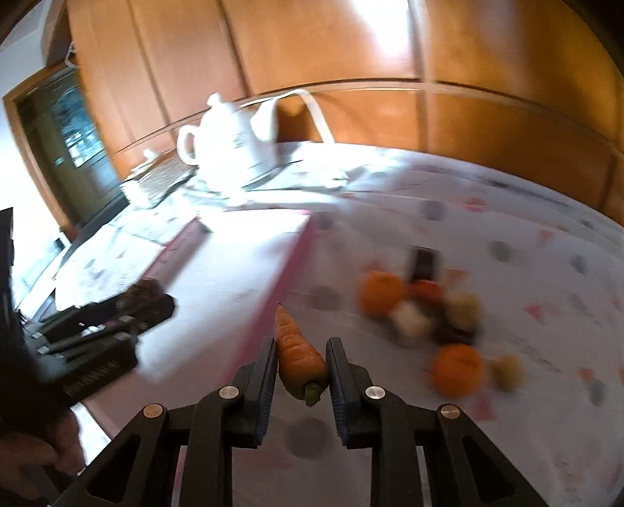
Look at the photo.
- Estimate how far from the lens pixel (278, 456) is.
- The image puts pixel (278, 456) at a depth of 12.8 centimeters.
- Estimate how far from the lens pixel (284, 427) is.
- The image puts pixel (284, 427) at a depth of 14.5 centimeters.
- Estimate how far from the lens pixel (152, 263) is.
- The image puts pixel (152, 263) at a depth of 28.2 centimeters.
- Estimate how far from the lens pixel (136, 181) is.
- The image puts pixel (136, 181) at a depth of 49.2 centimeters.
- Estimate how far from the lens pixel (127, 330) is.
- The image puts pixel (127, 330) at a depth of 11.4 centimeters.
